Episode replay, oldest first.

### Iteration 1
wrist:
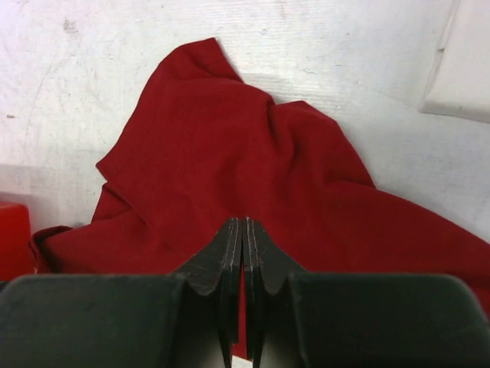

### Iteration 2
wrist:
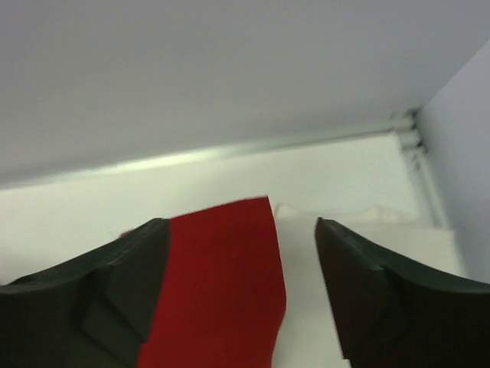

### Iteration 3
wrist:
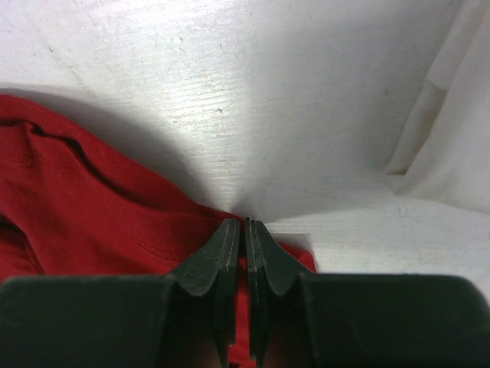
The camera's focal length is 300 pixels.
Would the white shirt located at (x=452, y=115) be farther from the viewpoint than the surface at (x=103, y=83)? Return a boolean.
false
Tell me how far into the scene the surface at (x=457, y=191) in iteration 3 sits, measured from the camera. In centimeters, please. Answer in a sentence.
The z-distance from the camera to the surface at (x=457, y=191) in iteration 3 is 9 centimeters.
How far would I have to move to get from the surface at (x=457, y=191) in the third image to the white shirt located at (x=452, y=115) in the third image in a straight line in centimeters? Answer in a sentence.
The 3D distance between the surface at (x=457, y=191) in the third image and the white shirt located at (x=452, y=115) in the third image comes to 3 centimeters.
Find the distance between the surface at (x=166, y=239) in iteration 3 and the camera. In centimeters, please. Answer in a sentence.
The surface at (x=166, y=239) in iteration 3 has a depth from the camera of 15 centimeters.
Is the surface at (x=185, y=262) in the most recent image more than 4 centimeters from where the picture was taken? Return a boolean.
true
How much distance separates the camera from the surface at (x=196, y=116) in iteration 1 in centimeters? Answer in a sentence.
The distance from the camera to the surface at (x=196, y=116) in iteration 1 is 27 centimeters.
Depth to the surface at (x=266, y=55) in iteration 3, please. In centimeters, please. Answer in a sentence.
As far as I can tell, the surface at (x=266, y=55) in iteration 3 is 10 centimeters from the camera.
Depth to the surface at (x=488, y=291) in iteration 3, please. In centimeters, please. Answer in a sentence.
The depth of the surface at (x=488, y=291) in iteration 3 is 16 centimeters.
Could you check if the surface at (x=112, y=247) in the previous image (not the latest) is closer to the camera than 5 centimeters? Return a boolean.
false
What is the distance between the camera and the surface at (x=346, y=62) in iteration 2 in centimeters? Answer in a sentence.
As far as I can tell, the surface at (x=346, y=62) in iteration 2 is 33 centimeters from the camera.
